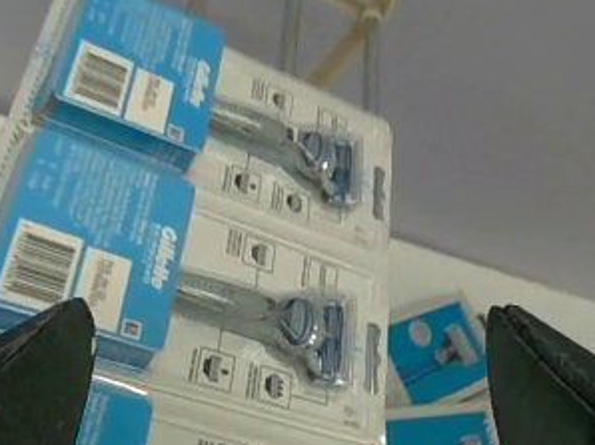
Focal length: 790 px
Is it the spot at x=78, y=258 or the spot at x=442, y=306 that's farther from the camera? Return JSON.
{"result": "spot at x=442, y=306"}

Which object, the spot at x=32, y=272 or the spot at x=366, y=24, has more distance to the camera? Return JSON.
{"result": "spot at x=366, y=24"}

What's the 3D distance the spot at x=366, y=24 to the spot at x=180, y=156 in meters? Return JSON.
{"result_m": 0.214}

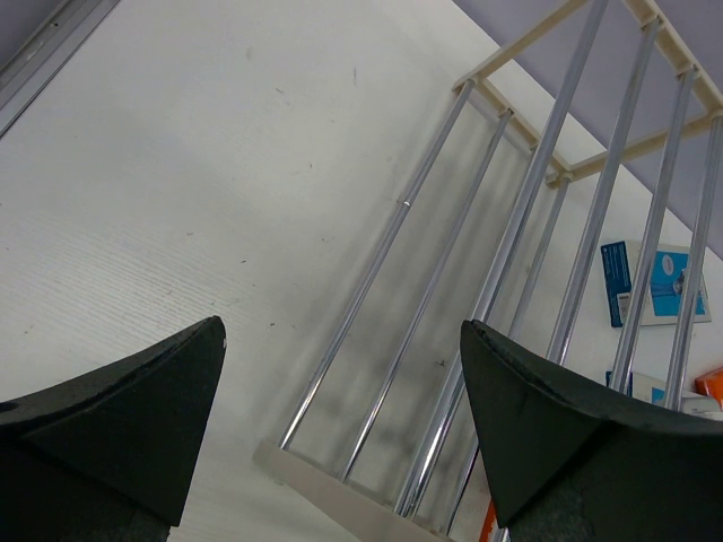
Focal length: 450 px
Is it the spot at x=340, y=160 or the spot at x=162, y=277 that's farther from the camera? Return JSON.
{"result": "spot at x=340, y=160"}

Which object, the spot at x=167, y=158 or the spot at x=139, y=452, has more distance to the camera? Return JSON.
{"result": "spot at x=167, y=158"}

What's the 3D distance the spot at x=307, y=258 to the spot at x=238, y=184 in meters? Return JSON.
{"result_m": 0.084}

